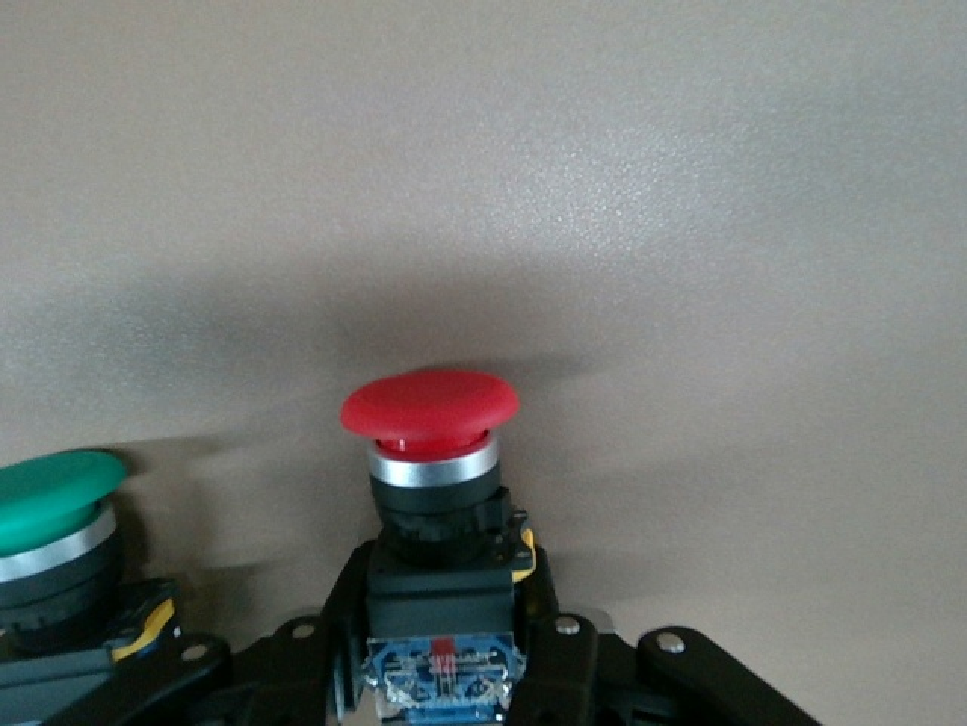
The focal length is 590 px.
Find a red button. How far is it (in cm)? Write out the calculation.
Pixel: (425, 415)
Endpoints: (342, 414), (512, 414)
Size in the image = 512 − 342 = 170 px
Real size ≈ 3.8 cm
Depth = focal length × real size ÷ size in the image = 590 × 3.8 ÷ 170 = 13.2 cm
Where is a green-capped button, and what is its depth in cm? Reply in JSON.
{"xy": [52, 492], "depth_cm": 12.9}
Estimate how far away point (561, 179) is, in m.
0.141
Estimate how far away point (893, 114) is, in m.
0.139
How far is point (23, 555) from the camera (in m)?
0.126
